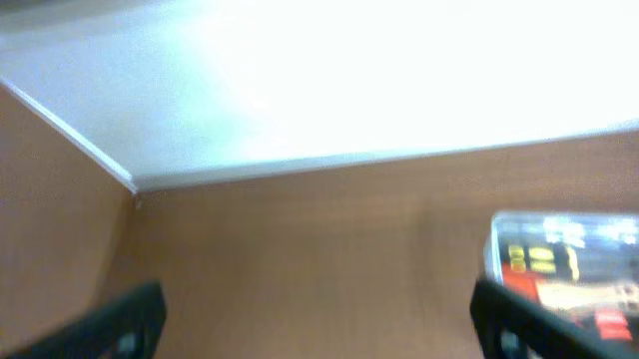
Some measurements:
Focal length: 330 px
[INFO] estimated 3D distance, the container @ (559, 221) to the white wall @ (348, 81): 425 mm.
[INFO] Euclidean point (297, 202)–point (154, 278): 313 mm.
[INFO] the container @ (559, 221) depth from viewpoint: 541 mm.
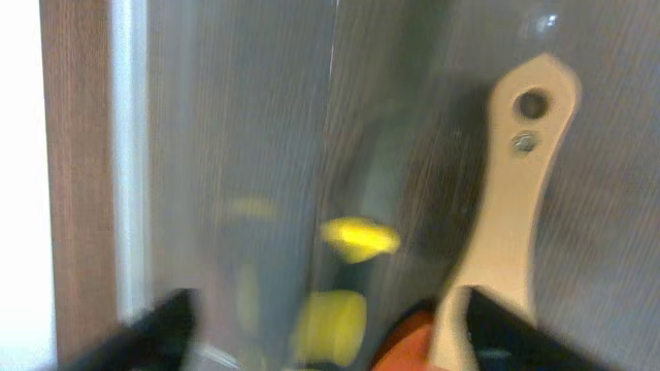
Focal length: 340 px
[INFO] estimated 3D distance, the wooden handle @ (521, 196) to the orange blade @ (406, 341): 83 mm.
[INFO] Euclidean point (263, 341)–point (50, 262): 185 mm.
[INFO] the wooden handle @ (521, 196) depth from viewpoint: 128 mm.
